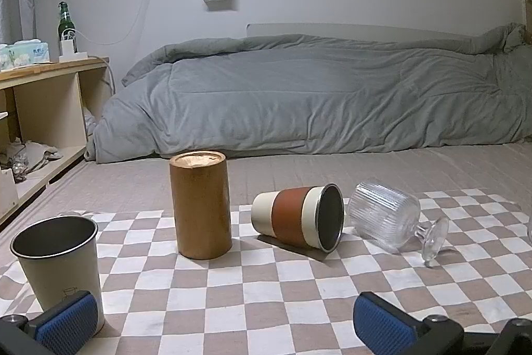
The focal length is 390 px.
> Considering the gripper fingers open to 20 centimeters, is the cup at (302, 217) narrow enough to fit between them?
yes
> Which side of the image would the tan cylinder at (198, 177) move toward on its way to the cup at (302, 217), the left or the right?
right
> Quick one: in the image, is the tan cylinder at (198, 177) down or up from the checkered cloth at (253, 323)?
up
> Considering only the vertical axis of the image, is the checkered cloth at (253, 323) down or up from the cup at (302, 217)?
down
> Is the tan cylinder at (198, 177) over 10 centimeters across?
no
